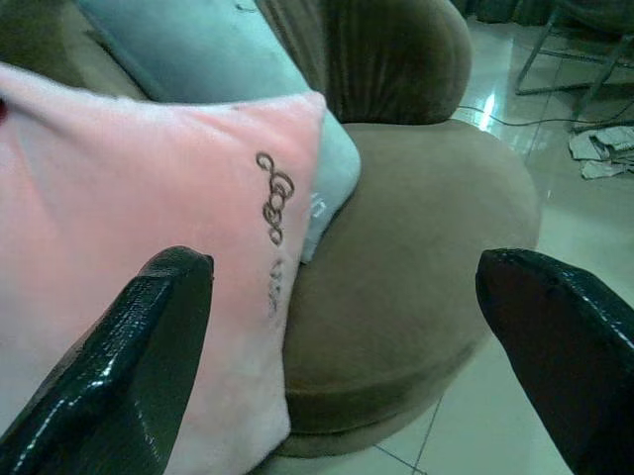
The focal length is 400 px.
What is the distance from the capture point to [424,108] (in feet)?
2.90

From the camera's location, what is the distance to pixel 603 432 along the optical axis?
0.07 meters

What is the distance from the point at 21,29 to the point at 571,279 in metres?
0.55

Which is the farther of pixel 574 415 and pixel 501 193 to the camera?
pixel 501 193

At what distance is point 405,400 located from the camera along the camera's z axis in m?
0.55

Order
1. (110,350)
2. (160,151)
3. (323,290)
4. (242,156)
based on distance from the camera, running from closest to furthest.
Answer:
(110,350)
(160,151)
(242,156)
(323,290)

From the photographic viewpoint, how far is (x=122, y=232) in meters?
0.21

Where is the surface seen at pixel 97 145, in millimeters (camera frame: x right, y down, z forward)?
(-110, -44, 201)

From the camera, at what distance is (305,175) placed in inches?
12.17

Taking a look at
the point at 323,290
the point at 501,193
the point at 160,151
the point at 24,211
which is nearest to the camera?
the point at 24,211

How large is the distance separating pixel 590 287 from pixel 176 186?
20.3 cm

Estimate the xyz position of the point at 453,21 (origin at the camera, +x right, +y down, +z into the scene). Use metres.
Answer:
(0.278, -0.432, 0.812)

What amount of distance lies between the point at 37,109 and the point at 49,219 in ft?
0.18

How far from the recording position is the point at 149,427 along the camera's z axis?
6.6 cm

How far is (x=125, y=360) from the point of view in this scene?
6.0cm

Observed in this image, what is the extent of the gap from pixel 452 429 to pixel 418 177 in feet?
1.62

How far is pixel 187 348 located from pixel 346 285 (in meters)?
0.46

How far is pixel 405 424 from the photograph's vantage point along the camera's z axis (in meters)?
0.69

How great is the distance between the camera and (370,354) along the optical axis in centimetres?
48.7

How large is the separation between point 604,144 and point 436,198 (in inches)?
44.77

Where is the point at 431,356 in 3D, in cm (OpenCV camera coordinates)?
(14.4, 15.6, 50.2)

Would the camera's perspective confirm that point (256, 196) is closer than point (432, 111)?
Yes
